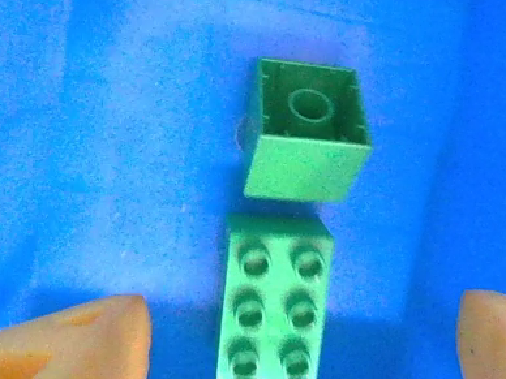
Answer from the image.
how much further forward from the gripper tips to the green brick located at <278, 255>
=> 52 millimeters
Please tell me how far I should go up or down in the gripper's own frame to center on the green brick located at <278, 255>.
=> down by 27 millimeters
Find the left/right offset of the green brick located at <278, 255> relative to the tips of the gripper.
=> left by 7 millimeters
